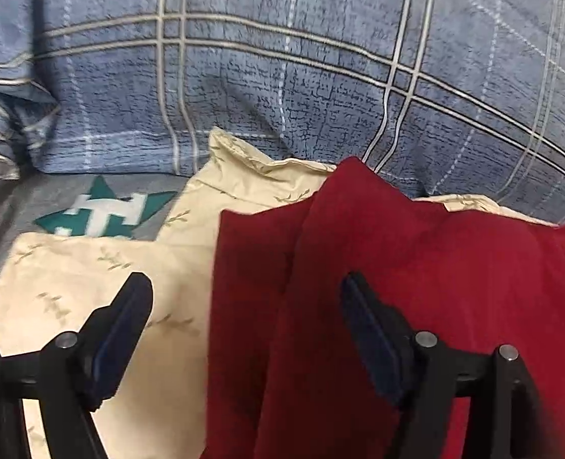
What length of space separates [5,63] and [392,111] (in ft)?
0.862

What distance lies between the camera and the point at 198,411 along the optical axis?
12.1 centimetres

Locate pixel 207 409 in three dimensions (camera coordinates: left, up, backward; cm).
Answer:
(2.9, -7.8, -11.5)

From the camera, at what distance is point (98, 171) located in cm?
20.5

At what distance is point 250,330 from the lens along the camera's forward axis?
133 mm

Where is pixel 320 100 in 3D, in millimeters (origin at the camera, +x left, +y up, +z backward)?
(-25, 78, -180)

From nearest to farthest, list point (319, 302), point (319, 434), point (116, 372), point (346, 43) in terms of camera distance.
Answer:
point (116, 372)
point (319, 434)
point (319, 302)
point (346, 43)

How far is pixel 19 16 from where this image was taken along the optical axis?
0.353 ft

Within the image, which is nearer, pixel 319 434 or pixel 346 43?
pixel 319 434

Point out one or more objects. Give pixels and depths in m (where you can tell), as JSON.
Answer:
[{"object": "large blue plaid pillow", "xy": [287, 15], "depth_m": 0.150}, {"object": "cream leaf-print cloth", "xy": [100, 294], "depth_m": 0.144}, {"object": "dark red garment", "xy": [414, 319]}]

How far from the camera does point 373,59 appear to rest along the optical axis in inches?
6.47

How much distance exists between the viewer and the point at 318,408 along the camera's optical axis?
110 mm

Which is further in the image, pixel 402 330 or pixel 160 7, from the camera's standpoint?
pixel 160 7

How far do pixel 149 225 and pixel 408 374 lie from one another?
172 mm

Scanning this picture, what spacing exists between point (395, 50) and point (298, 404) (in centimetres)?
19.5

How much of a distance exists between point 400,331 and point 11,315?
0.635 ft

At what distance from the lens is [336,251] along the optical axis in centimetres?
14.6

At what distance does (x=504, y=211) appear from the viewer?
0.246m
